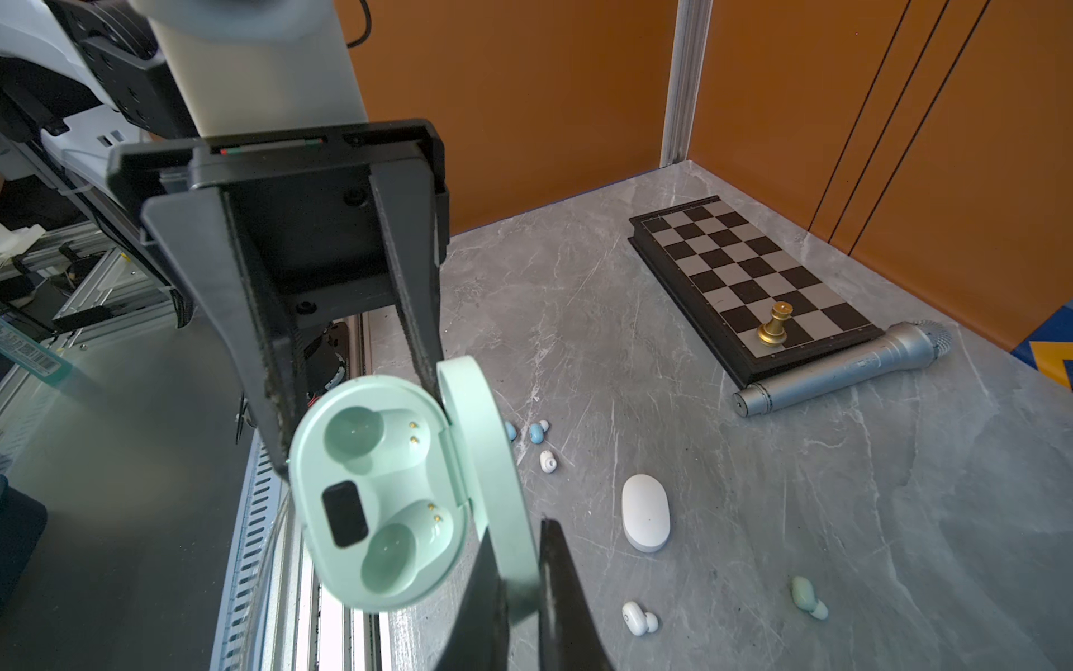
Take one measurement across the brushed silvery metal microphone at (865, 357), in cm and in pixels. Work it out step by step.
True size ≈ 23.3 cm
Edges: (733, 396), (950, 333)
Apparent size = sqrt((950 - 733)^2 + (396 - 333)^2) = 226 px
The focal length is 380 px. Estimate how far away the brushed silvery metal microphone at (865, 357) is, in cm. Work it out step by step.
Depth = focal length * true size / apparent size = 380 * 23.3 / 226 = 39.2 cm
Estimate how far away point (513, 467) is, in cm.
7.9
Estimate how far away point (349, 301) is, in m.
0.159
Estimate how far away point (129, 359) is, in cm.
61.6
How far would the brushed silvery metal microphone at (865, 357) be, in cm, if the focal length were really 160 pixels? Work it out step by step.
Depth = focal length * true size / apparent size = 160 * 23.3 / 226 = 16.5 cm
